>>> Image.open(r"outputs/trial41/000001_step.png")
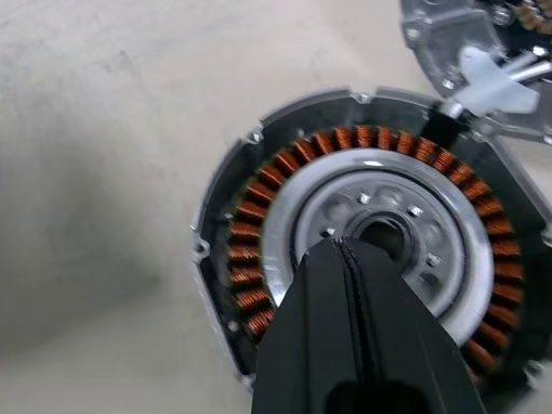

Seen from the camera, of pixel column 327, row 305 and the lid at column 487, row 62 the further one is the lid at column 487, row 62.
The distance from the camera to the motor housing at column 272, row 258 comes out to 11 centimeters.
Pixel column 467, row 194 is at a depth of 11 centimeters.
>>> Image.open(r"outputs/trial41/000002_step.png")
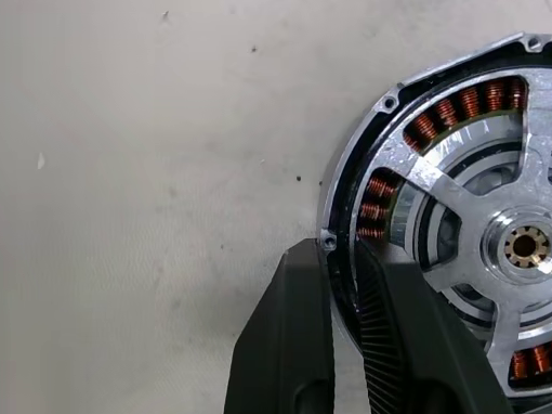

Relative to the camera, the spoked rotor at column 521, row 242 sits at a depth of 9 centimeters.
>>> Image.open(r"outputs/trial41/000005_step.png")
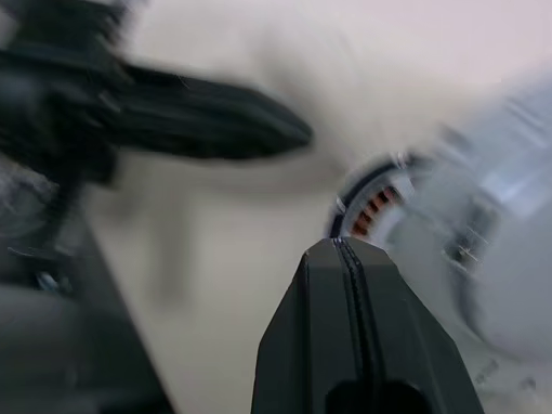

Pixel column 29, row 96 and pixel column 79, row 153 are 3 centimeters apart.
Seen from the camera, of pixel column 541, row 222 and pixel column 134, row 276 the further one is pixel column 134, row 276.
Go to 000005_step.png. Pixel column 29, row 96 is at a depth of 15 centimeters.
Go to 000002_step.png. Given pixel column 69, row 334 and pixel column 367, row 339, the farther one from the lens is pixel column 69, row 334.
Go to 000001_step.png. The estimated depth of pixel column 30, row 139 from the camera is 14 centimeters.
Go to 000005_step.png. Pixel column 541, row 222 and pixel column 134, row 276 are 18 centimeters apart.
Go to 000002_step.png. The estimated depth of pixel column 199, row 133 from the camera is 11 centimeters.
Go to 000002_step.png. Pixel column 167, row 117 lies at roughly 11 centimeters from the camera.
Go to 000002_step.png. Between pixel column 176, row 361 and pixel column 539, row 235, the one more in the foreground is pixel column 539, row 235.
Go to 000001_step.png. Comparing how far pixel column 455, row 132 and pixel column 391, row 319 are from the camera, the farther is pixel column 455, row 132.
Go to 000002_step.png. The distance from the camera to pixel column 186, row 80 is 11 centimeters.
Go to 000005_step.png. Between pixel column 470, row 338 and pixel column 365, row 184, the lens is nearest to pixel column 470, row 338.
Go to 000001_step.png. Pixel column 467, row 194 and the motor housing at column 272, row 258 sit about 6 centimeters from each other.
